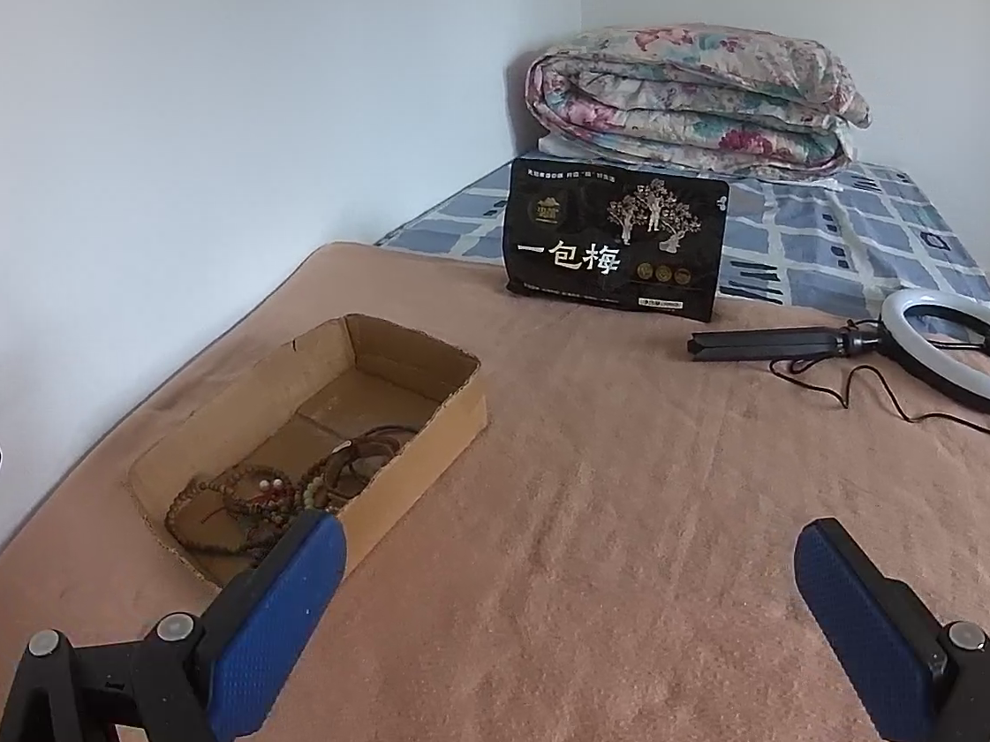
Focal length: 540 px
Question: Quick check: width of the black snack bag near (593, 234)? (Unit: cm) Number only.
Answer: 14.8

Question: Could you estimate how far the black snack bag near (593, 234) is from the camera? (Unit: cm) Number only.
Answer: 57.0

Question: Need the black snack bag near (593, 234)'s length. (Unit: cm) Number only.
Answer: 23.5

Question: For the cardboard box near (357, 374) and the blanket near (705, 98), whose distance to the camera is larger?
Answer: blanket

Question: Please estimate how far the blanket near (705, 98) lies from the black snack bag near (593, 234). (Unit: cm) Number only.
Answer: 67.7

